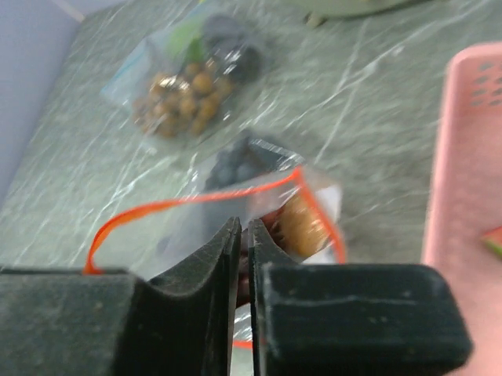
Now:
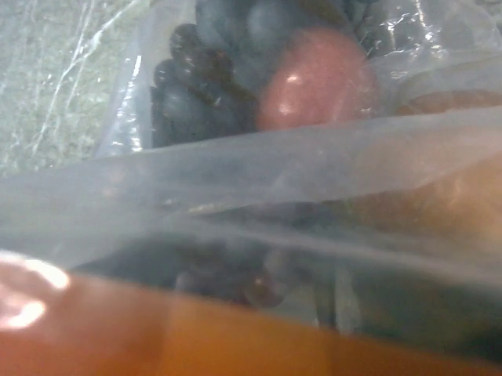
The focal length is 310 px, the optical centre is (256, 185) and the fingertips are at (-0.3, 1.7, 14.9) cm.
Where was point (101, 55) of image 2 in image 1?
[134, 194]
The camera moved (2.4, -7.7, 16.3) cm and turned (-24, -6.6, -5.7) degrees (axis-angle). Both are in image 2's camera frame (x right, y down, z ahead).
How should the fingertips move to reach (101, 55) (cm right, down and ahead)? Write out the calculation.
Same point in image 1: (134, 194)
Lens distortion: small
Without the rotation = (134, 194) rotated by (24, 6.6, 5.7) degrees = (172, 49)
Disparity in x = 172 - 101 = 71 px
Pixels from centre = 172 - 256 = -84 px
Depth = (focal length * move right - pixels from centre * move ahead) / disparity = (310 * 2.4 - (-84) * 16.3) / 71 = (744 - (-1369.2)) / 71 = 2113.2 / 71 = 29.8 cm
Right of the camera ~ -15.2 cm
Down from the camera ~ -12.7 cm
From the fingertips = (right, down, depth) - fingertips = (-15.2, -12.7, 29.8) - (-0.3, 1.7, 14.9) = (-14.9, -14.4, 14.9) cm
Between the fingers? no
